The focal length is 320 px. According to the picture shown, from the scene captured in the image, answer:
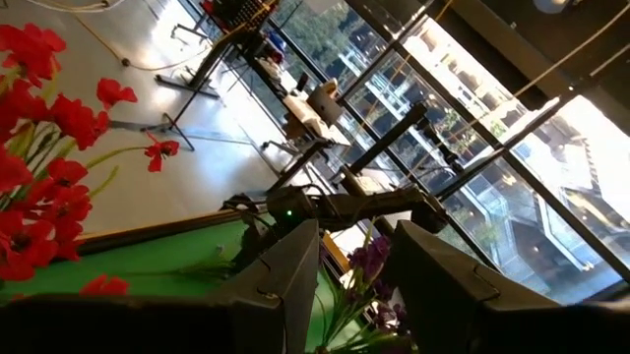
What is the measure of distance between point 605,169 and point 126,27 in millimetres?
4424

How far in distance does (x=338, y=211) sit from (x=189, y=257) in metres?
0.301

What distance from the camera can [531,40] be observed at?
273.9 centimetres

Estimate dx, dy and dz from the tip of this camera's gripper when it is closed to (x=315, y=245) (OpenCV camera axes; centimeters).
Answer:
(-1.1, 0.1, -1.2)

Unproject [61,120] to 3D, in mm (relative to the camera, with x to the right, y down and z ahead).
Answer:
(-182, -42, 223)

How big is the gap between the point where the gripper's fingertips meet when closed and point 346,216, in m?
0.534

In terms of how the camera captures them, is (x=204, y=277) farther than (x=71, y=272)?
Yes

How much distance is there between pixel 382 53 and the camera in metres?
3.258

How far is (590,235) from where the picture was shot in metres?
2.888

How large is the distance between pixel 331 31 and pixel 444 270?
12.166ft

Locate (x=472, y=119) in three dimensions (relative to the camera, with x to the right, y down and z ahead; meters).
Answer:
(1.483, -0.587, 3.053)

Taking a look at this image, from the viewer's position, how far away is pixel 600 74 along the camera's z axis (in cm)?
261.4

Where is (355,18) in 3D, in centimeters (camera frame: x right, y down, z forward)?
(39.4, -168.8, 329.7)

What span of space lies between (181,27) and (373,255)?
12.766 ft

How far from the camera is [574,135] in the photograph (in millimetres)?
2819

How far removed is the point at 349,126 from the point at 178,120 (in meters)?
1.760

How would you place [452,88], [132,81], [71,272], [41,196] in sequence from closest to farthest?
[41,196] < [71,272] < [132,81] < [452,88]

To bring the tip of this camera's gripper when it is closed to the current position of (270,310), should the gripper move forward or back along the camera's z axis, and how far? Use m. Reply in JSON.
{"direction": "back", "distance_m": 0.051}

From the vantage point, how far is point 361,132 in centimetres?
343.7

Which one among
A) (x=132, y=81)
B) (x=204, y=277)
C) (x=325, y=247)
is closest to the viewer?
(x=204, y=277)

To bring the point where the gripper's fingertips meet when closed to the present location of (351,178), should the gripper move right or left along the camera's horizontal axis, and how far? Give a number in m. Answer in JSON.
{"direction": "right", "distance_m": 0.127}

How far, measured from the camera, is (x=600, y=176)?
9.163ft

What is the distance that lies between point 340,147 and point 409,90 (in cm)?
123.5

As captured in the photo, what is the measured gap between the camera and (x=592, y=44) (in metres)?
2.598

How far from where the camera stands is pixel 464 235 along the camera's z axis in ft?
10.755

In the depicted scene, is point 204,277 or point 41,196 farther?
point 204,277

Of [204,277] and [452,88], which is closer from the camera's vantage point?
[204,277]
